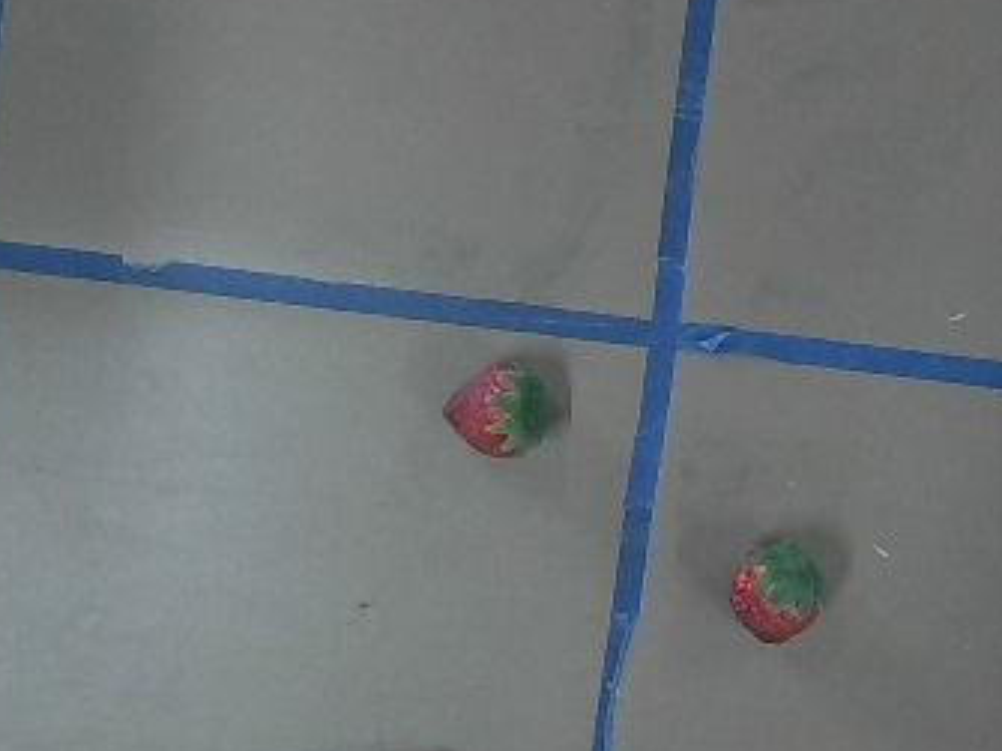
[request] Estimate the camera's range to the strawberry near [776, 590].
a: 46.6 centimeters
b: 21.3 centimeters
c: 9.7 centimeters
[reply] a
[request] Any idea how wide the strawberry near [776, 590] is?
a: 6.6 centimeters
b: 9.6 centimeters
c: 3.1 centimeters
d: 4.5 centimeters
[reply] c
